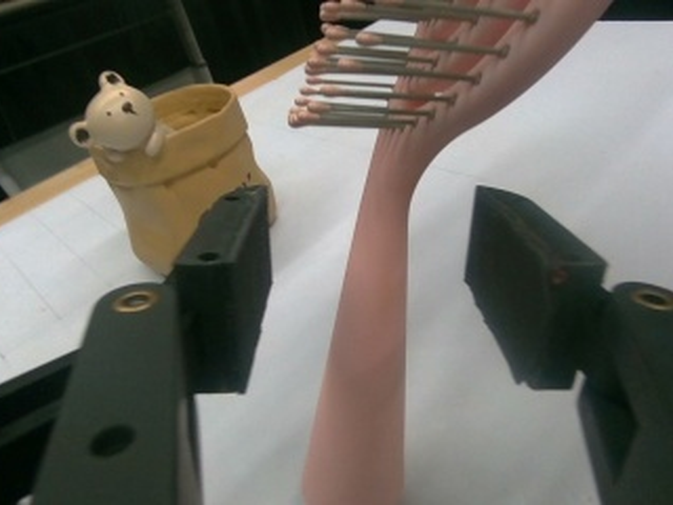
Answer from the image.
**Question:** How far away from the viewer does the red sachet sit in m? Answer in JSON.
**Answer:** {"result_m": null}

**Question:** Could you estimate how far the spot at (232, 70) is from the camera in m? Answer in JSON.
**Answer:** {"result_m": 1.781}

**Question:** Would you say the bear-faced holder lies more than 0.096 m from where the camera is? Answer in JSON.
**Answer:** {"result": true}

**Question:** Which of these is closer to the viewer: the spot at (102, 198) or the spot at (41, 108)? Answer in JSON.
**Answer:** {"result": "spot at (102, 198)"}

